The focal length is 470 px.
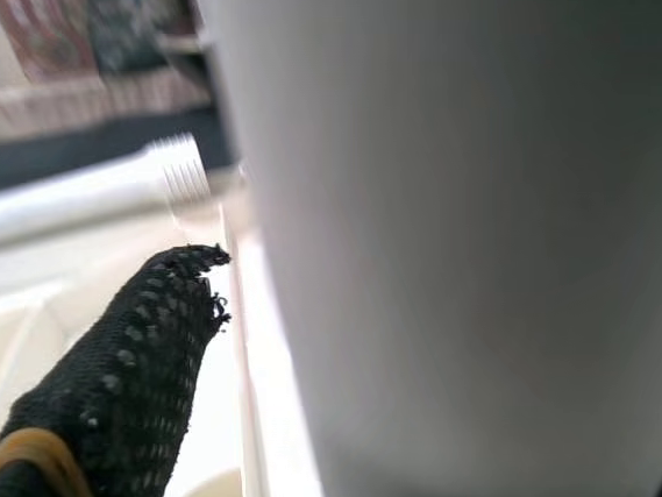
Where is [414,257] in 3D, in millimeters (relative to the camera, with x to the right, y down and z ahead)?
(6, 1, 37)

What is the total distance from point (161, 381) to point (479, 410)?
4.4 cm

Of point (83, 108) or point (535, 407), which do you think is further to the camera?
point (83, 108)

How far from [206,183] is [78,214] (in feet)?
0.275

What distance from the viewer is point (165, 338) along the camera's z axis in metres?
0.072

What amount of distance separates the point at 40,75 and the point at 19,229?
0.735 metres

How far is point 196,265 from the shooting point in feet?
0.284

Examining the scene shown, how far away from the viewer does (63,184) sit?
0.294m

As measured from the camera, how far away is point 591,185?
0.109ft

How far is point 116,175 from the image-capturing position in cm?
29.4

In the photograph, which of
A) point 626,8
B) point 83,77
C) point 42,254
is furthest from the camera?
point 83,77

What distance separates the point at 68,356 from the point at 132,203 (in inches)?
9.94

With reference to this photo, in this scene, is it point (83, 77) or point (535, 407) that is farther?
point (83, 77)

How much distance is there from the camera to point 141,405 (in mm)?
63

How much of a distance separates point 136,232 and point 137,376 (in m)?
0.253

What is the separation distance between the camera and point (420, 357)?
42mm

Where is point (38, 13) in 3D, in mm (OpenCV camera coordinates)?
(-517, -416, 813)

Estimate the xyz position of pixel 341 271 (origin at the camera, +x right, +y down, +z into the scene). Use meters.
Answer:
(0.001, 0.002, 0.040)

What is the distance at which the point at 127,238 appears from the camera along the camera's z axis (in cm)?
29.4

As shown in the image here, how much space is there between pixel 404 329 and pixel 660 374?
23mm

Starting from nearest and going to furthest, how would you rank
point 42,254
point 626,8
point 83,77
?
point 626,8, point 42,254, point 83,77

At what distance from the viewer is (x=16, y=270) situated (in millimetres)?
286

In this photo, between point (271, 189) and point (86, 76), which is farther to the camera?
point (86, 76)
